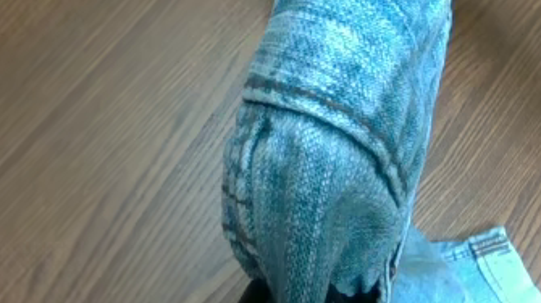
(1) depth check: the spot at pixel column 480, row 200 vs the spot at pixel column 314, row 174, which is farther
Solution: the spot at pixel column 480, row 200
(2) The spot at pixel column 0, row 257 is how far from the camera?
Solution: about 47.8 cm
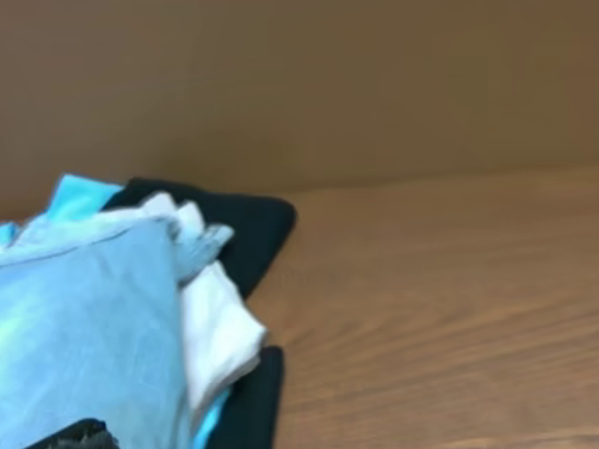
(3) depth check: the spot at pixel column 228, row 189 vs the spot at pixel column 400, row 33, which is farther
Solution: the spot at pixel column 228, row 189
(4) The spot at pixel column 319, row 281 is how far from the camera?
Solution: about 45.1 cm
